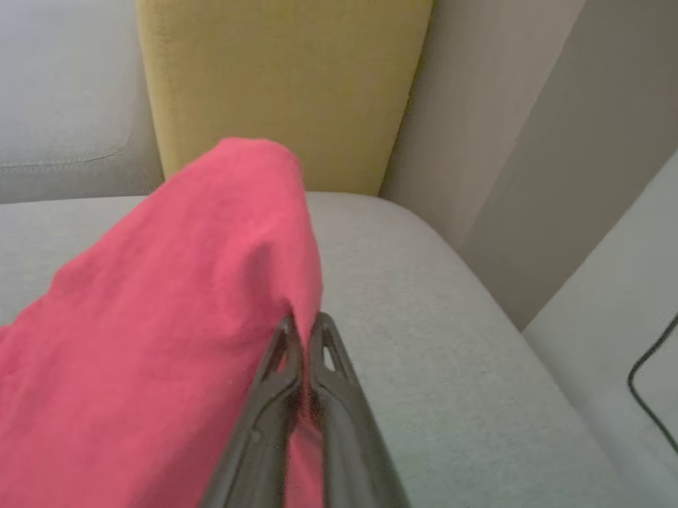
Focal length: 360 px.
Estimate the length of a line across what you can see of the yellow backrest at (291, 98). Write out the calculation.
Real size ≈ 31.2 cm
Opposite edges: (149, 98), (410, 98)
Size in pixels = 410 − 149 = 261 px
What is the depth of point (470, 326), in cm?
27.8
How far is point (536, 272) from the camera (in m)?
0.470
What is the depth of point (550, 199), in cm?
38.8
